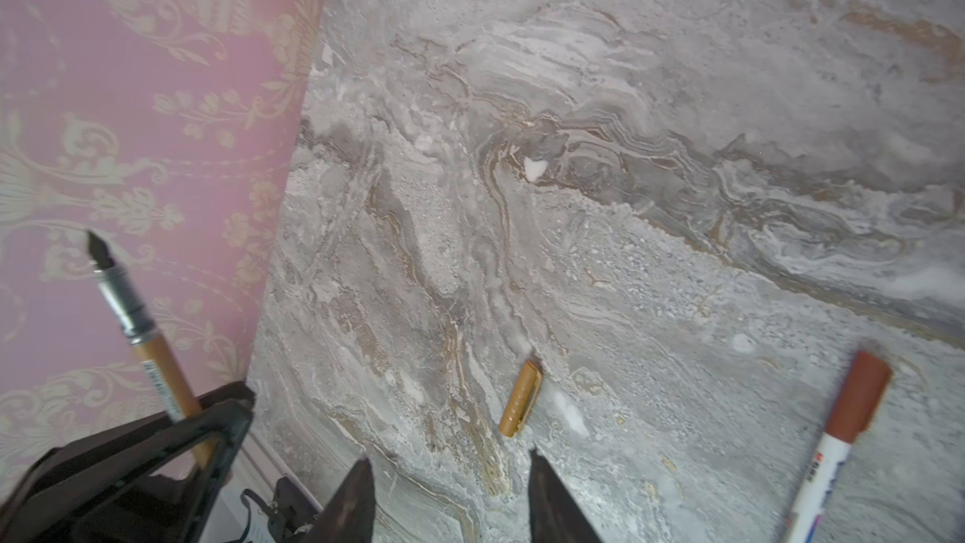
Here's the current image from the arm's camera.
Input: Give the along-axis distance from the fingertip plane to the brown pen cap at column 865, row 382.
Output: 0.071 m more.
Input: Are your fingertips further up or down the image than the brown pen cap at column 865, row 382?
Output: In the image, the fingertips appear further down.
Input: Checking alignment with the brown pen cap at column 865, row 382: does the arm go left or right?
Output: Right!
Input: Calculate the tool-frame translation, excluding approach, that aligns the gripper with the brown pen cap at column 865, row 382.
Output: You'd move 0.204 m to the right and 0.038 m down.
